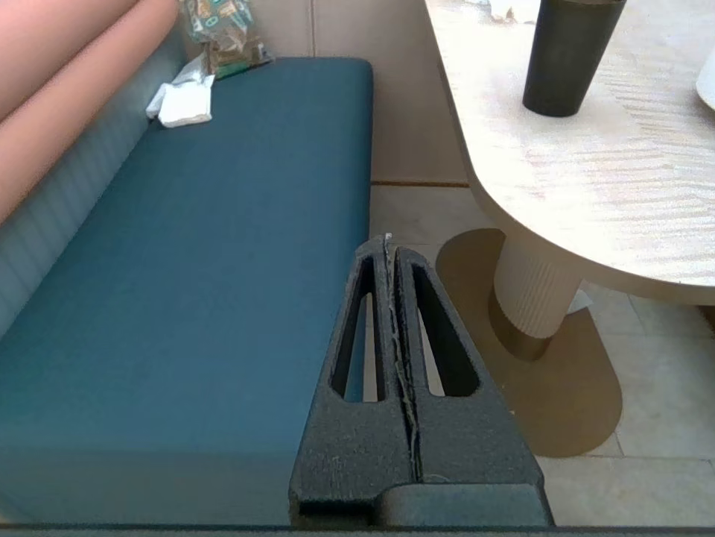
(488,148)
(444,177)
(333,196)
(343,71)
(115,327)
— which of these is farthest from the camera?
(444,177)

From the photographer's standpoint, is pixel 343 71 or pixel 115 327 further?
pixel 343 71

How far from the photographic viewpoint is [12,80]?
0.648m

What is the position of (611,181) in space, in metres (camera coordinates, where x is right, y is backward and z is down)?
(0.229, -0.448, -0.078)

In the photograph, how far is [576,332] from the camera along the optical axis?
50.39 inches

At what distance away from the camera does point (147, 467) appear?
1.855 ft

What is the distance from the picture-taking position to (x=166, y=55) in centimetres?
121.4

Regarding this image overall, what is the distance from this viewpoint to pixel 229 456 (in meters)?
0.541

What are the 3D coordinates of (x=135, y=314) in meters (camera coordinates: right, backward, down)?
(-0.314, -0.678, 0.065)

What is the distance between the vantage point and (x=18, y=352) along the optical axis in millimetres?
626

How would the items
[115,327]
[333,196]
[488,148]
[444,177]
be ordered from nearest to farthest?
[488,148]
[115,327]
[333,196]
[444,177]

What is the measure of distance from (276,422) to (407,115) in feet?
4.214

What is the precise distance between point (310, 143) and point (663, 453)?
3.349 ft

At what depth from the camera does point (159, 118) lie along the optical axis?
1.092 m

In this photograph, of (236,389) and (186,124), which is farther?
(186,124)

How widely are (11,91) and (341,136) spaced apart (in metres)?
0.594

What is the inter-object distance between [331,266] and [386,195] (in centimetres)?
105.4

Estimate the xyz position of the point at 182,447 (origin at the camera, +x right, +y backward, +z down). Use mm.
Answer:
(-195, -537, 200)

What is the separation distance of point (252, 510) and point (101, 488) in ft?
0.653

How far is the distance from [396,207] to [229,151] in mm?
819

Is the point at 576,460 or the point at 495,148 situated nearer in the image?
the point at 495,148

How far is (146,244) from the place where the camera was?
78.9 cm

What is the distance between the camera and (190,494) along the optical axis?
0.628m
